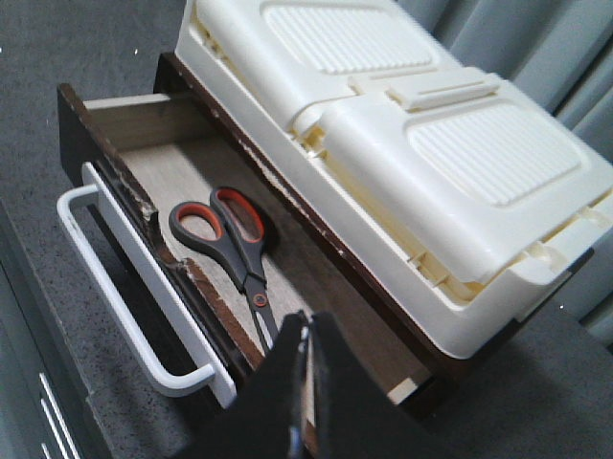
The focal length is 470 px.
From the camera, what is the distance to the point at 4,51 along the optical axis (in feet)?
2.086

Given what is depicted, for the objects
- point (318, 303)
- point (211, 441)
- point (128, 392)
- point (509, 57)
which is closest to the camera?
point (211, 441)

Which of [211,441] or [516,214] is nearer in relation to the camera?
[211,441]

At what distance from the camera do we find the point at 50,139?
22.21 inches

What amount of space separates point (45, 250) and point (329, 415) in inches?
18.59

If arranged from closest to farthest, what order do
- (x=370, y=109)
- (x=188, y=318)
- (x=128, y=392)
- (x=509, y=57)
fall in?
(x=188, y=318), (x=370, y=109), (x=128, y=392), (x=509, y=57)

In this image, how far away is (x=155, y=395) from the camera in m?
0.406

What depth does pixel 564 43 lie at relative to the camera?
0.628 meters

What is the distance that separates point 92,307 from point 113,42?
48.5cm

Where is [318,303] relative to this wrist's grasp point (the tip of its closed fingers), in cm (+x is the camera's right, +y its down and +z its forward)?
(0.6, 3.5, 25.4)

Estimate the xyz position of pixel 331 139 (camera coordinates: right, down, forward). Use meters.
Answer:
(0.014, -0.050, 0.294)

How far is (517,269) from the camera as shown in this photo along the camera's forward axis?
239mm

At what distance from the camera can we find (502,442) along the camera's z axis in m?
0.498

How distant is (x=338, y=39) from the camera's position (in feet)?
1.228

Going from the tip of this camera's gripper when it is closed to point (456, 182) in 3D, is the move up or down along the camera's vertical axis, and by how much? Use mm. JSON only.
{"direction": "up", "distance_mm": 54}

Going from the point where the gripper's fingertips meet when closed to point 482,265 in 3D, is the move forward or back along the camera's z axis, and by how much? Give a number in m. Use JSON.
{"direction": "forward", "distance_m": 0.128}

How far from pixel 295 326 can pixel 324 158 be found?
0.225 metres

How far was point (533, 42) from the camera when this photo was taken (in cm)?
65.5

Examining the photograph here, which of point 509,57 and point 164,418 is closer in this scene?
point 164,418

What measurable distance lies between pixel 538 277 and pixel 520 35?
21.43 inches

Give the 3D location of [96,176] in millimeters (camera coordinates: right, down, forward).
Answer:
(-146, -29, 322)

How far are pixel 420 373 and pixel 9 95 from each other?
586mm

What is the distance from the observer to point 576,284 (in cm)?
66.6

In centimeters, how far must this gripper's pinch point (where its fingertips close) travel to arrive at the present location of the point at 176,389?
16.8

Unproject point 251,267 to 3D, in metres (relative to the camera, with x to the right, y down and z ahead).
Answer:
(-0.045, 0.037, 0.358)

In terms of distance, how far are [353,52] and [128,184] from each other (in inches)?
7.85

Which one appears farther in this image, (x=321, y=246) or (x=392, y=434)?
(x=321, y=246)
